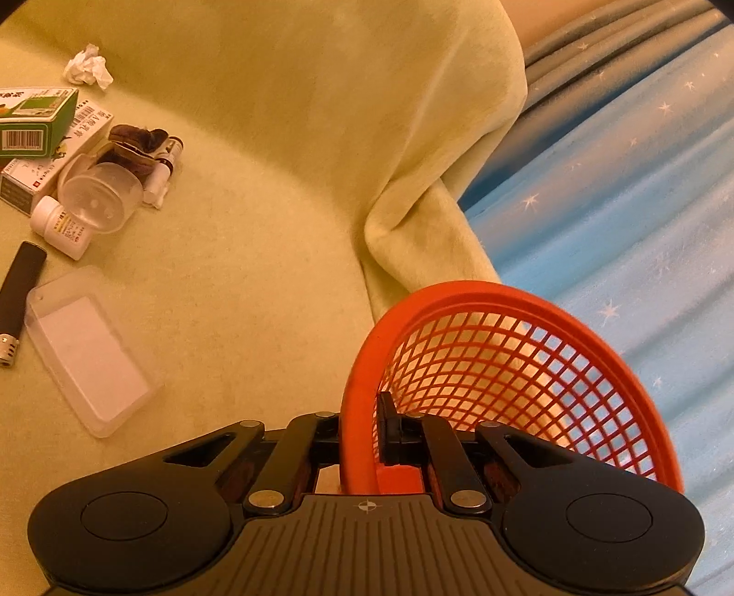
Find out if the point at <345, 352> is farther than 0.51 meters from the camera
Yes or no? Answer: No
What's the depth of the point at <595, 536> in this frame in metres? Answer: 0.037 meters
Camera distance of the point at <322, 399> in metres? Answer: 0.252 meters
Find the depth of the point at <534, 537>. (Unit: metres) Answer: 0.041 meters
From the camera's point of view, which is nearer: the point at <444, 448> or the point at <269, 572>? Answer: The point at <269, 572>
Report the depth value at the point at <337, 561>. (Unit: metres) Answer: 0.039 meters
